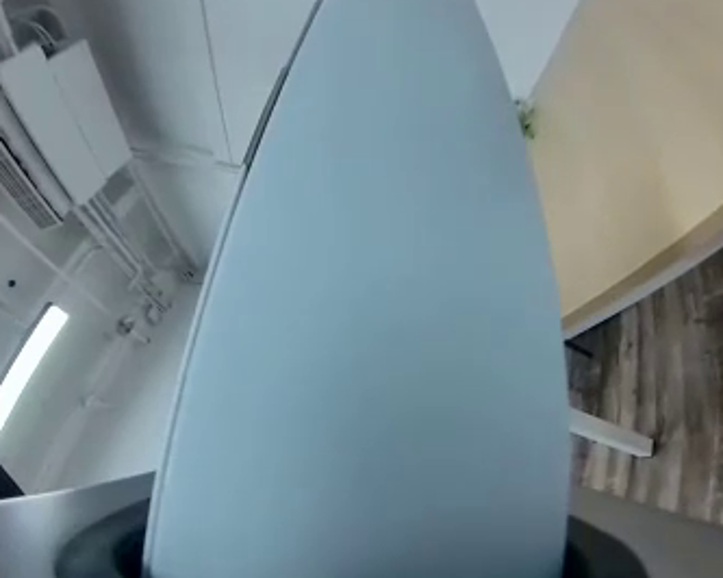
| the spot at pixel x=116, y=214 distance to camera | 245 cm |
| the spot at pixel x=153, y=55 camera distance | 153 cm |
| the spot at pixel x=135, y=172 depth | 238 cm |
